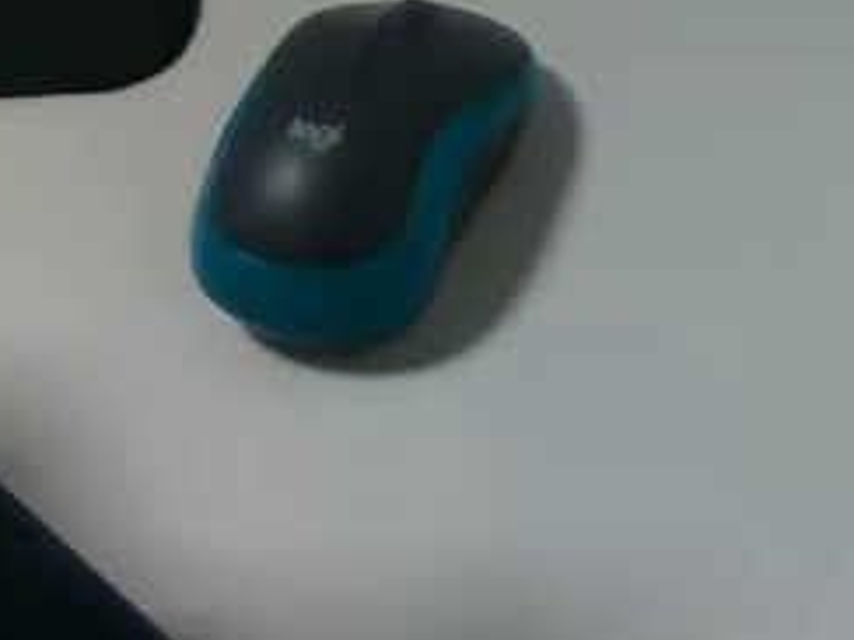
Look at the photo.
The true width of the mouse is 5.5 cm.
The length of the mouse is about 8.4 cm.
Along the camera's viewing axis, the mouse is 43.0 cm out.
